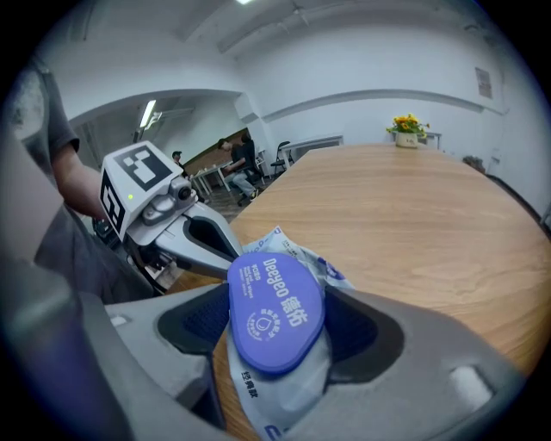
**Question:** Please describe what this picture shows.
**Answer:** Gripper jaws hold a packet with a purple lid beside a long wooden table, with a second gripper-like device nearby, a pot of yellow flowers at the far end and people seated in the background.

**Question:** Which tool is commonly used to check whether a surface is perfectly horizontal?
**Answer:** A spirit level.

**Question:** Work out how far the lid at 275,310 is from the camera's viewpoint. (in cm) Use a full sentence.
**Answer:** The camera is separated from the lid at 275,310 by 7.8cm.

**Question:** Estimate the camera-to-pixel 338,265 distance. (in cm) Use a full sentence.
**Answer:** Measured from the camera, pixel 338,265 is 13.0cm away.

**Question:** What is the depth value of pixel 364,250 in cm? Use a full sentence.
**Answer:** In camera coordinates, pixel 364,250 has a depth of 13.4cm.

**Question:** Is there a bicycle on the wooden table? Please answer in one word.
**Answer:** No

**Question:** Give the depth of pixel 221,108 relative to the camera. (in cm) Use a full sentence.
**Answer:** Pixel 221,108 has a depth from the camera of 238.9cm.

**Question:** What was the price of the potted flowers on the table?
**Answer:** The photo cannot show that.

